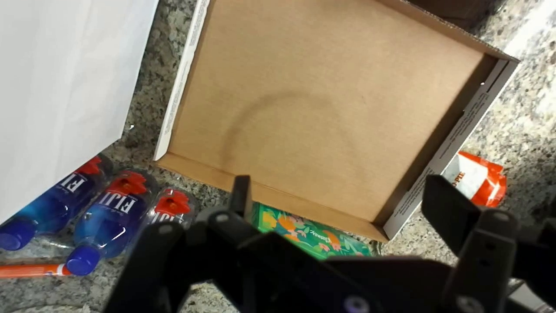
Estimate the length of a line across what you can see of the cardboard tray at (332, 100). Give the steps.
Physical size ≈ 39.6 cm
Opposite edges: (183, 53), (461, 144)
Apparent size = √((461 - 183)² + (144 - 53)²) = 293 px
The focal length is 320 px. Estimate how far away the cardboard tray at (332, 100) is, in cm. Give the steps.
Distance from the camera = focal length × physical size / apparent size = 320 × 39.6 / 293 = 43.2 cm
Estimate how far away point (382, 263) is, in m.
0.094
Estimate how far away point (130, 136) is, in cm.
47.6
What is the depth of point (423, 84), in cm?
44.9
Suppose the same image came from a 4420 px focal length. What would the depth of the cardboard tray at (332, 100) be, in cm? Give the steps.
Distance from the camera = focal length × physical size / apparent size = 4420 × 39.6 / 293 = 597.4 cm
